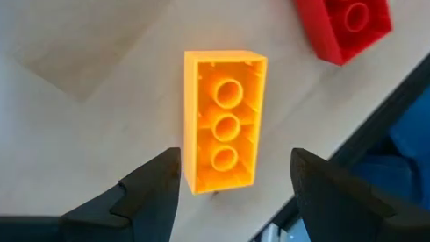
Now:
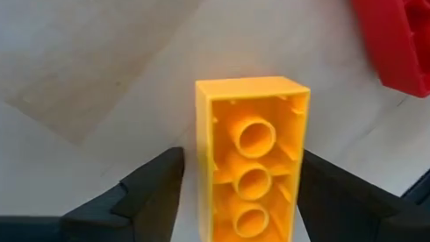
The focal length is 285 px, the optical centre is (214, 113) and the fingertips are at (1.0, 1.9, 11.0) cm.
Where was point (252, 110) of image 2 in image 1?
[226, 71]
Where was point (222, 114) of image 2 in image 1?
[205, 73]
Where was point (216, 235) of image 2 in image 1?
[198, 168]
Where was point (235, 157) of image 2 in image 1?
[213, 107]
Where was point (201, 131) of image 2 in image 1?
[188, 87]
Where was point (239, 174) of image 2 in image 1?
[216, 121]
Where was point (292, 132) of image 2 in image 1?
[255, 90]
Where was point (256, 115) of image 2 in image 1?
[229, 75]
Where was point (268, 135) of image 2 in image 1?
[238, 91]
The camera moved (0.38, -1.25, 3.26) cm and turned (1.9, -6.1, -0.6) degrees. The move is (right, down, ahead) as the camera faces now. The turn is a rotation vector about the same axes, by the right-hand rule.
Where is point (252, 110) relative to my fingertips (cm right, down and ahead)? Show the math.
Same point in image 1: (226, 71)
Lens distortion: small
Corrected for the turn = (226, 71) rotated by (-1.9, 6.1, 0.6) degrees = (257, 81)
Parallax in y = 81 - 110 = -29 px
Pixels from centre = 81 - 113 = -32 px
Depth = (focal length · move down - pixels from centre · move ahead) / parallax = (285 · (-1.25) - (-32) · 3.26) / (-29) = (-356.25 - (-104.32)) / (-29) = -251.93 / (-29) = 8.7 cm
Right of the camera = (x - centre x) · depth / focal length = (252 - 214) · 8.7 / 285 = 1.2 cm
Down from the camera = (y - centre y) · depth / focal length = (110 - 113) · 8.7 / 285 = -0.1 cm
Offset = (right, down, depth) - fingertips = (1.2, -0.1, 8.7) - (1.0, 1.9, 11.0) = (0.2, -2.0, -2.3) cm
Between the fingers? no
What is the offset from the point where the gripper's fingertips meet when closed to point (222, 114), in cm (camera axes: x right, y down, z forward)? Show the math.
Same point in image 1: (205, 73)
Lens distortion: small
Corrected for the turn = (205, 73) rotated by (-1.9, 6.1, 0.6) degrees = (236, 83)
Parallax in y = 83 - 114 = -31 px
Pixels from centre = 83 - 113 = -30 px
Depth = (focal length · move down - pixels from centre · move ahead) / parallax = (285 · (-1.25) - (-30) · 3.26) / (-31) = (-356.25 - (-97.8)) / (-31) = -258.45 / (-31) = 8.3 cm
Right of the camera = (x - centre x) · depth / focal length = (222 - 214) · 8.3 / 285 = 0.2 cm
Down from the camera = (y - centre y) · depth / focal length = (114 - 113) · 8.3 / 285 = 0.0 cm
Offset = (right, down, depth) - fingertips = (0.2, 0.0, 8.3) - (1.0, 1.9, 11.0) = (-0.8, -1.9, -2.7) cm
Between the fingers? no
